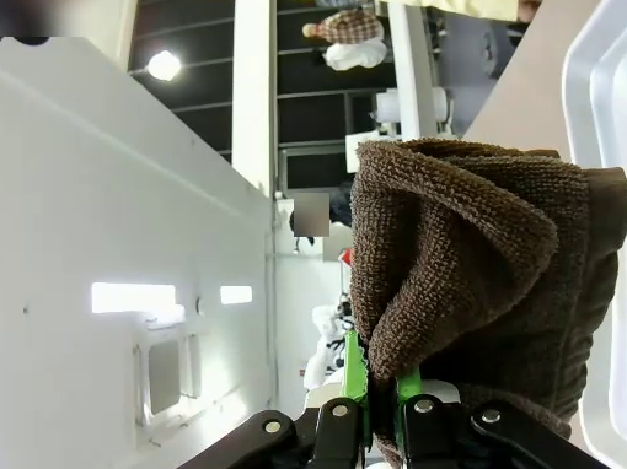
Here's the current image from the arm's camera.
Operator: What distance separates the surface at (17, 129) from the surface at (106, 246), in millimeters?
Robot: About 943 mm
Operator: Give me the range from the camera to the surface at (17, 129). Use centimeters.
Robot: About 175.3 cm
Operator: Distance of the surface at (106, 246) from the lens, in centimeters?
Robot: About 249.2 cm
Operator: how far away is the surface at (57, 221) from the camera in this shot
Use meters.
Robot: About 2.052 m
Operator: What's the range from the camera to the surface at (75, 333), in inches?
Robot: About 83.8 in
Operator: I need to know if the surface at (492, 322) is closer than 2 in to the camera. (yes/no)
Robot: No
